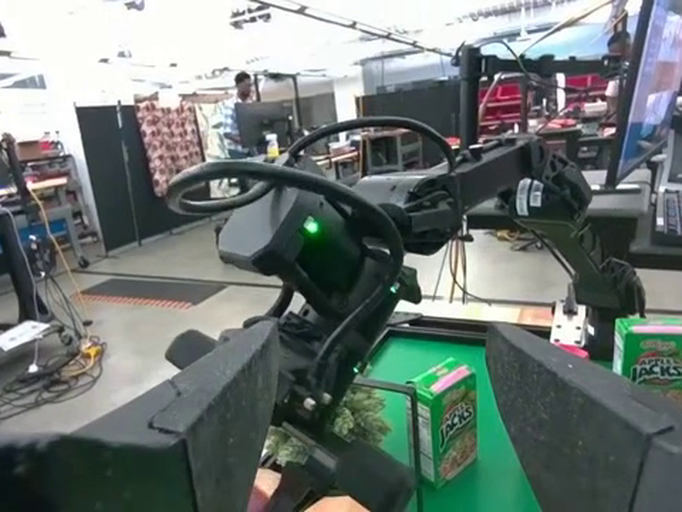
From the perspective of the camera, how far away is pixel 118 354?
113.03 inches

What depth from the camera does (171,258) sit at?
16.057 feet

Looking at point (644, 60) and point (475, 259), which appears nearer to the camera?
point (644, 60)

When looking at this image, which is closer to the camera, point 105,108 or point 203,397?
point 203,397

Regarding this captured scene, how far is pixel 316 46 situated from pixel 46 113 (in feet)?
9.997

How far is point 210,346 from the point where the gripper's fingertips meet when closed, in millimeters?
231

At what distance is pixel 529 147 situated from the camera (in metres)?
0.438

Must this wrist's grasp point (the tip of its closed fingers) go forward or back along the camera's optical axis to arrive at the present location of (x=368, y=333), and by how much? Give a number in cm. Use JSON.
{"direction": "forward", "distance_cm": 19.6}

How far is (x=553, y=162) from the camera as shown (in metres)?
0.458

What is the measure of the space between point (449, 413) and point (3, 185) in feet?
13.231

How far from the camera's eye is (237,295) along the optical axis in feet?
11.985

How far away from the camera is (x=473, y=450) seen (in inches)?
20.76

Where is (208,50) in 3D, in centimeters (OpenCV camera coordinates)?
(-160.6, -248.7, 557.8)

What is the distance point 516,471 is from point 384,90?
5.442 meters

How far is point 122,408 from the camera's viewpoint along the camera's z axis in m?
0.064

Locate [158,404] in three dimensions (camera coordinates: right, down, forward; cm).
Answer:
(-2.6, 2.2, 6.6)

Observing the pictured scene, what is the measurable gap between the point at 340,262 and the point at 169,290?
12.833 ft

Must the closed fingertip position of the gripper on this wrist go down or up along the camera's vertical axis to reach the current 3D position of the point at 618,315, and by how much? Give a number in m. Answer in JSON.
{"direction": "down", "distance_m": 0.069}

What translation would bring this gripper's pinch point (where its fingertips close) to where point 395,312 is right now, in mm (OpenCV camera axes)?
(101, 93, 821)

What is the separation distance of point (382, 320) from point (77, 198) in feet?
19.059

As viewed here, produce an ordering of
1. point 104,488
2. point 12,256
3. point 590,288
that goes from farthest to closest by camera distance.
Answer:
point 12,256 > point 590,288 > point 104,488

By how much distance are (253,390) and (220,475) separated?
17 millimetres

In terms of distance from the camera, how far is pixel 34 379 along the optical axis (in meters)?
2.646

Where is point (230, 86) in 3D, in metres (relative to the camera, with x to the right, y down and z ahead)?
(-1.371, -2.118, 5.752)

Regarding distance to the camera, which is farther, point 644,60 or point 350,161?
point 350,161

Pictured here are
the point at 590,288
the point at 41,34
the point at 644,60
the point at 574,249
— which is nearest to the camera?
the point at 574,249

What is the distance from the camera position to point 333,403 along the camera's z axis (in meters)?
0.297
